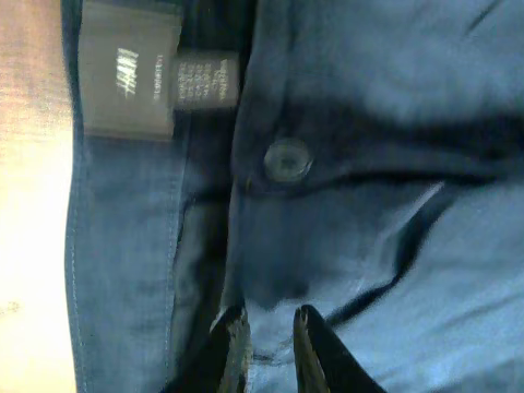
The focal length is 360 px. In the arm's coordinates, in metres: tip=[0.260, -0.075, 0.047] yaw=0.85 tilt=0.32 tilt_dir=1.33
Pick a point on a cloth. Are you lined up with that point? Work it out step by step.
Cloth: pixel (438, 233)
Going straight down, the gripper lands at: (236, 247)
Offset right in the picture ≈ 0.091 m
Offset up in the picture ≈ -0.001 m
Picture right, in the arm's axes = (cos(yaw), sin(yaw)) = (cos(0.85), sin(0.85)) = (0.660, 0.751)
Picture up, in the arm's axes = (-sin(yaw), cos(yaw)) = (-0.751, 0.660)
Move = offset right * picture right + offset up * picture up = 0.091 * (0.660, 0.751) + (-0.001) * (-0.751, 0.660) = (0.061, 0.068) m
New position = tip + move = (0.260, -0.075) + (0.061, 0.068) = (0.321, -0.007) m
Length of the move = sqrt(0.061^2 + 0.068^2) = 0.091 m
Lined up (within 0.02 m)? 0.091 >= 0.02, so no
